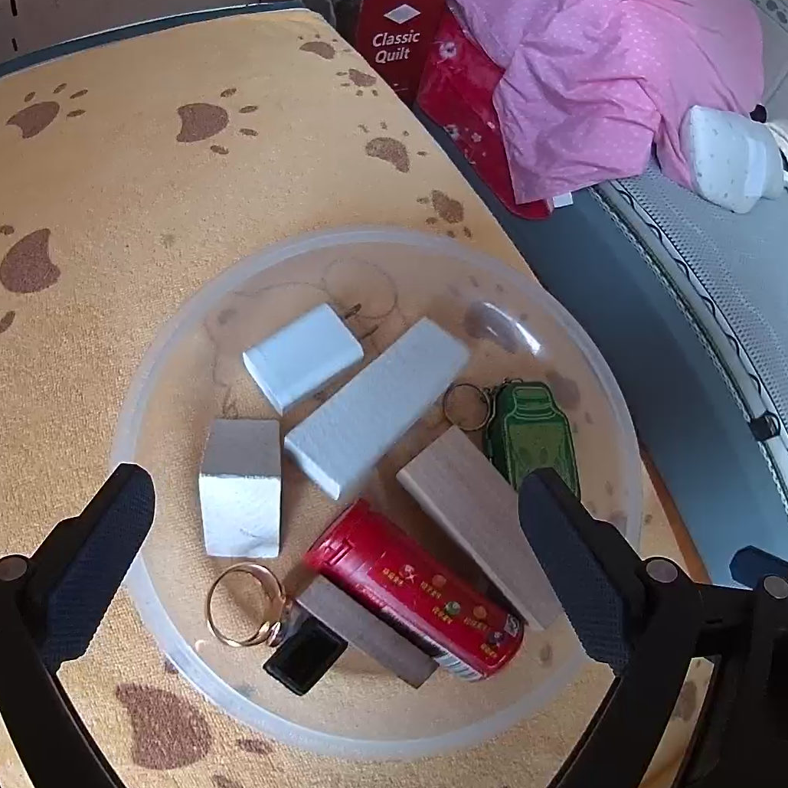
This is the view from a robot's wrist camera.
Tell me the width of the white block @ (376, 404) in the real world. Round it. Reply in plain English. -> My estimate is 3 cm.
